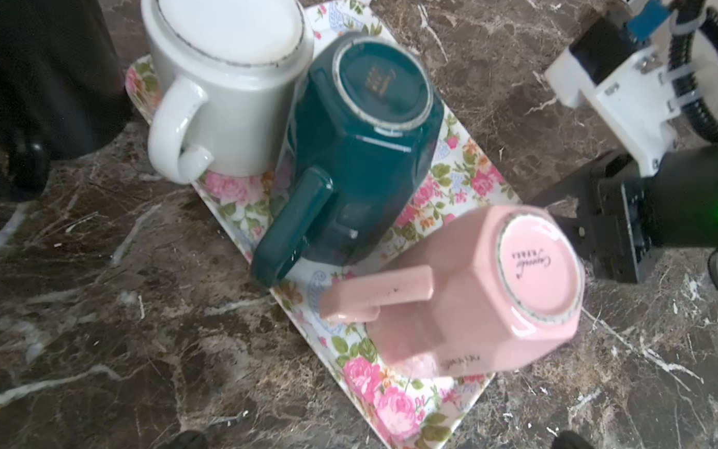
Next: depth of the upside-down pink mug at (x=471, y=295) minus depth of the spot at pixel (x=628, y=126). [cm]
-6.2 cm
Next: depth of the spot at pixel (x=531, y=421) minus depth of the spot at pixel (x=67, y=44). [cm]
7.0 cm
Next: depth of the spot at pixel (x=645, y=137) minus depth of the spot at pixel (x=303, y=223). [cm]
3.6 cm
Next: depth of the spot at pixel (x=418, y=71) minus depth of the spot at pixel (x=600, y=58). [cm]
-3.5 cm
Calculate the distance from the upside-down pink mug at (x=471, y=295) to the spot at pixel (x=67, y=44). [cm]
20.6 cm
